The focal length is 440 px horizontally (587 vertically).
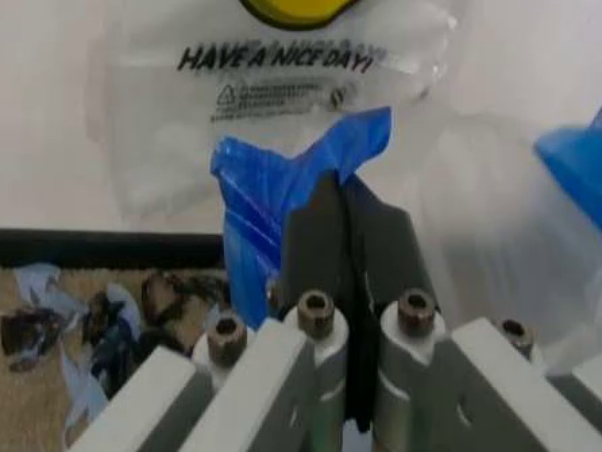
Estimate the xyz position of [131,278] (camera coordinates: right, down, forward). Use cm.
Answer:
(-22.4, 5.2, 58.2)

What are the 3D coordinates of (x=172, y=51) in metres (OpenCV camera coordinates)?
(-0.100, -0.102, 0.336)

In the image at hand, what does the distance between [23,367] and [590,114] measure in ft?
2.592

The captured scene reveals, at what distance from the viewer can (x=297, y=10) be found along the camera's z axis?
379 mm

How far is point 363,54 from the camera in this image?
1.455 ft

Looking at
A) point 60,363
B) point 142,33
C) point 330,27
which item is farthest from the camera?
point 60,363

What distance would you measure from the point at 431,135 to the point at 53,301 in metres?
0.503

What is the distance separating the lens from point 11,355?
49.0 centimetres

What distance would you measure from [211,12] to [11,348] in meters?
0.377

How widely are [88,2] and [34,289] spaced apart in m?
0.287

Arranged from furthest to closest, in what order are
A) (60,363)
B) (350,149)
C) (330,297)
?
(60,363) > (350,149) > (330,297)

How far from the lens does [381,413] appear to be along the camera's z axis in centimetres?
8.8

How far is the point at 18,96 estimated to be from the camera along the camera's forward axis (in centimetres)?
41.9

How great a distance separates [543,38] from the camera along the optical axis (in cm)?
53.0

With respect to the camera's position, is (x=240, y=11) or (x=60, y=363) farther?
(x=60, y=363)

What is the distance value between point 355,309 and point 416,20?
399 millimetres

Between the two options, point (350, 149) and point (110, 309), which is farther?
point (110, 309)

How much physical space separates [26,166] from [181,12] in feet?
0.860

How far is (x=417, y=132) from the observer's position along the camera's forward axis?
1.883 ft

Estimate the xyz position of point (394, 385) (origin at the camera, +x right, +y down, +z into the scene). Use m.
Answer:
(0.017, 0.022, 0.082)

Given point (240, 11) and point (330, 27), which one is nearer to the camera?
point (240, 11)

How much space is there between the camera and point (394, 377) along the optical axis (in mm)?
82

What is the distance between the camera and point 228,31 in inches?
13.92
